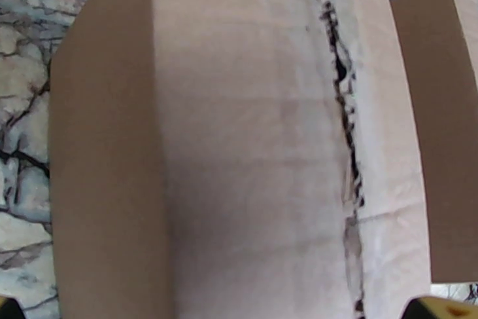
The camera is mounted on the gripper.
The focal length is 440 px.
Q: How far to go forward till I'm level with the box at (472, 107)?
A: 166 mm.
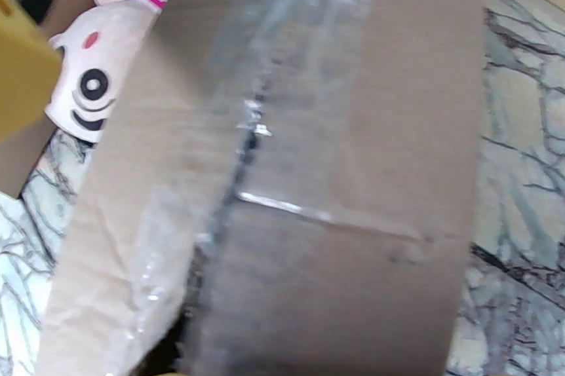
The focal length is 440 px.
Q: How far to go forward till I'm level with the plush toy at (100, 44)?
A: 194 mm.
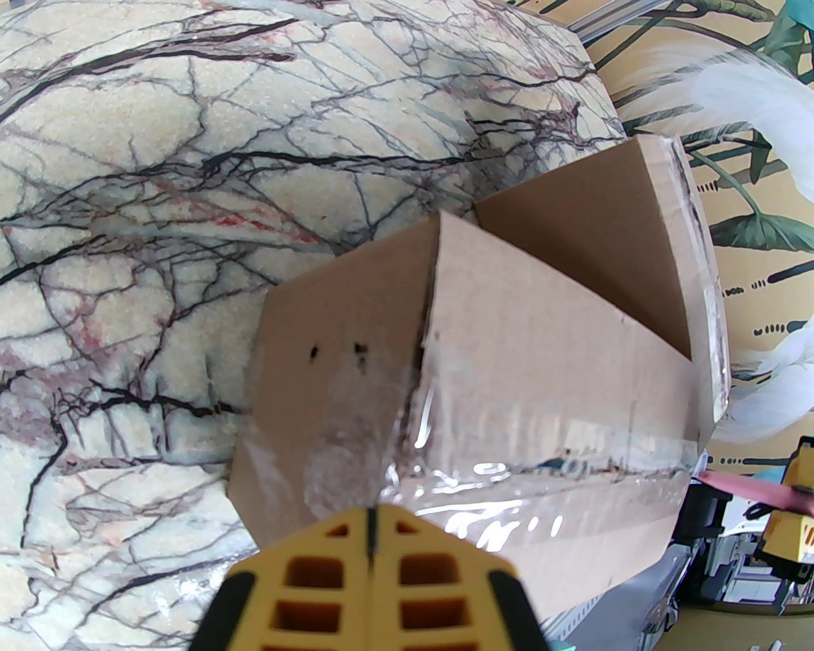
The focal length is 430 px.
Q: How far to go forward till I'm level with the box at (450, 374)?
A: 26 mm.
